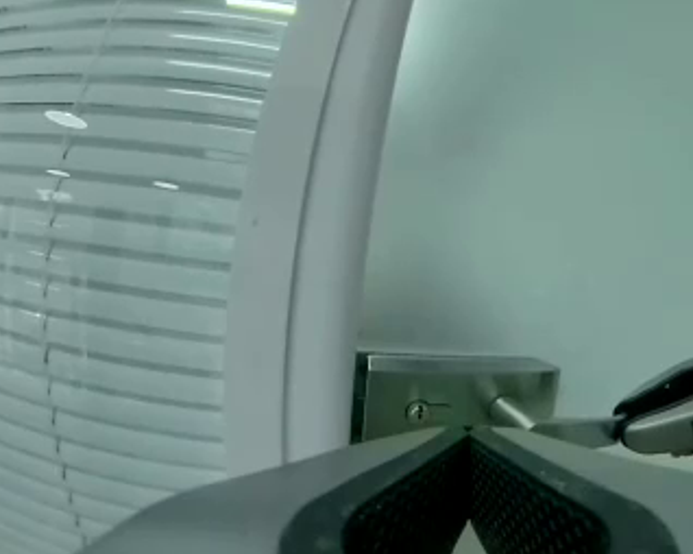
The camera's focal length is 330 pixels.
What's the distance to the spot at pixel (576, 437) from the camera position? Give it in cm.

18.3 cm

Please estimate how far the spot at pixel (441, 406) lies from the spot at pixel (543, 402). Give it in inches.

3.9 in

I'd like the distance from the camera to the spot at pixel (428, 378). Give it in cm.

22.6 cm

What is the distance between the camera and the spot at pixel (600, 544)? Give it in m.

0.041 m

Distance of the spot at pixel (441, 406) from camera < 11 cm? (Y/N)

N

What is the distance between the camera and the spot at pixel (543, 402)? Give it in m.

0.238 m

